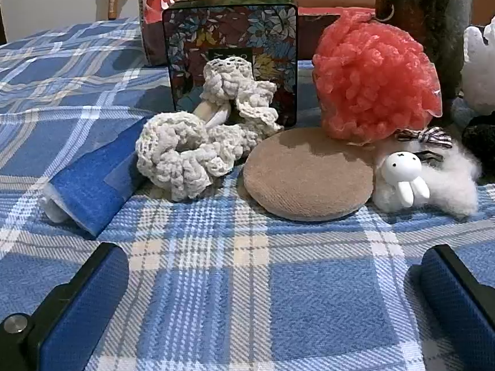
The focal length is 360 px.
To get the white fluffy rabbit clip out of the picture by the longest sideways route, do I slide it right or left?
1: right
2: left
2
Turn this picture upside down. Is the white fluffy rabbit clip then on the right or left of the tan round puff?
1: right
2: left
2
